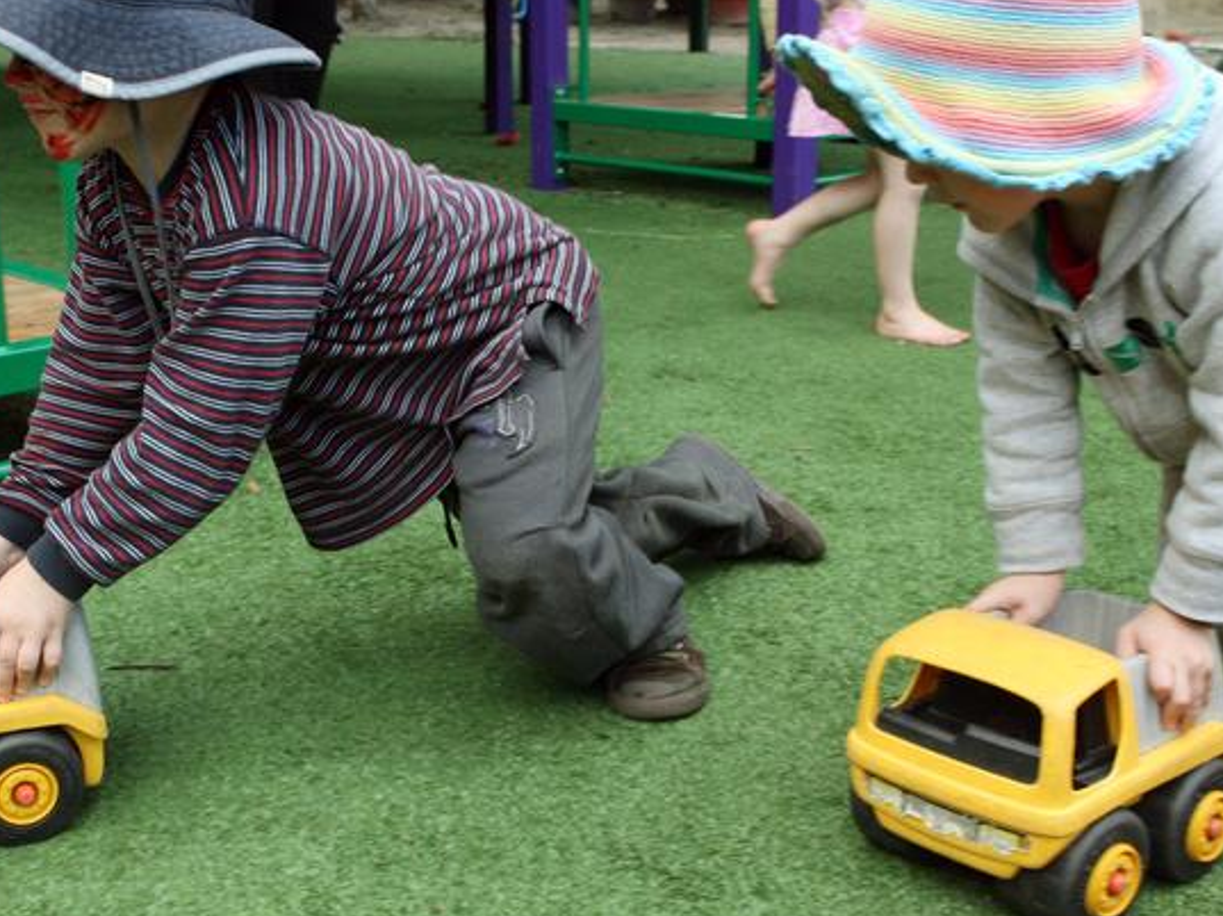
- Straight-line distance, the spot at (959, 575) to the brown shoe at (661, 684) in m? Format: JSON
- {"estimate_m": 0.37}
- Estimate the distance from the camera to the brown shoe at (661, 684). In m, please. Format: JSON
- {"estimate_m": 2.00}
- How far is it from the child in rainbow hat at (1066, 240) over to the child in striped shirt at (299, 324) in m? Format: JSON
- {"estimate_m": 0.54}
